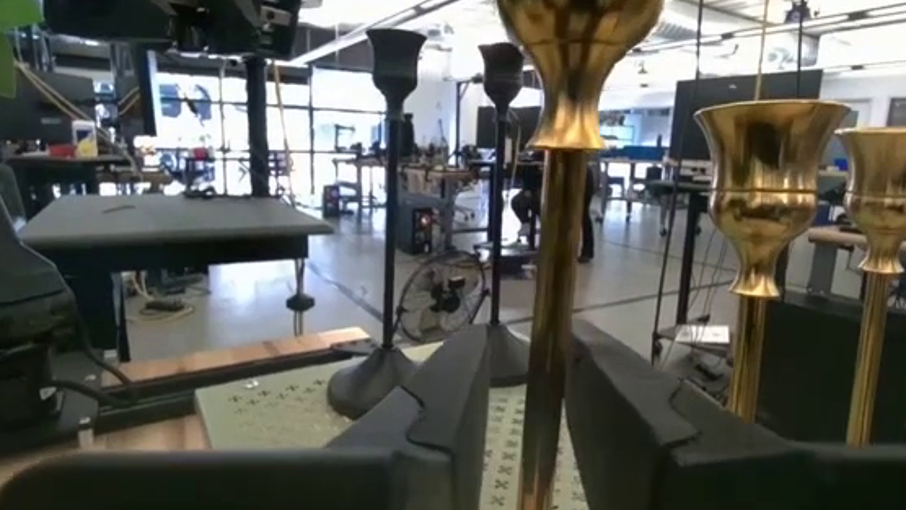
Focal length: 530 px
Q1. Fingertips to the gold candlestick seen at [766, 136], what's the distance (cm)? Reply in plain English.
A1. The separation between the fingertips and the gold candlestick seen at [766, 136] measures 6.9cm.

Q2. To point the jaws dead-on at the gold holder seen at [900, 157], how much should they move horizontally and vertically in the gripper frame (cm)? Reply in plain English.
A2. Aligning the claw with the gold holder seen at [900, 157] in the end effector's frame takes 11.3cm to the right and 2.7cm up.

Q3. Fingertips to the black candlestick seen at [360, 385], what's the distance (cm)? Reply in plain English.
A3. The separation between the fingertips and the black candlestick seen at [360, 385] measures 21.8cm.

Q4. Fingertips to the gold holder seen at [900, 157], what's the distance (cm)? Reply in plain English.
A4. The separation between the fingertips and the gold holder seen at [900, 157] measures 12.9cm.

